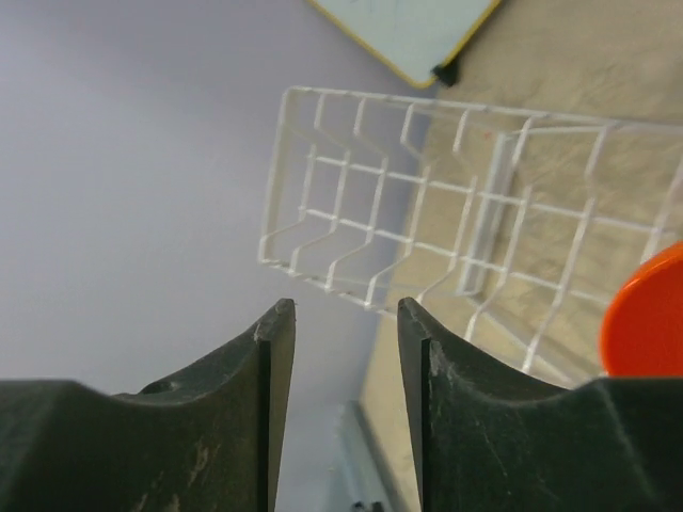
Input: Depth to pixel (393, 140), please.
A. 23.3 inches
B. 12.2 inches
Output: A
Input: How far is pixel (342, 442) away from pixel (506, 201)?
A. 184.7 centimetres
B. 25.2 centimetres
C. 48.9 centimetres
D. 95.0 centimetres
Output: C
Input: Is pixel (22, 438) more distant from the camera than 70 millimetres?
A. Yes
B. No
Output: B
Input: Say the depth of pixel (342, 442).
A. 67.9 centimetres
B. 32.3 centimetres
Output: A
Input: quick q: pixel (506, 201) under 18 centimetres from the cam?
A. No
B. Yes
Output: A
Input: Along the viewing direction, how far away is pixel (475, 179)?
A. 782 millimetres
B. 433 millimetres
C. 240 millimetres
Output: B
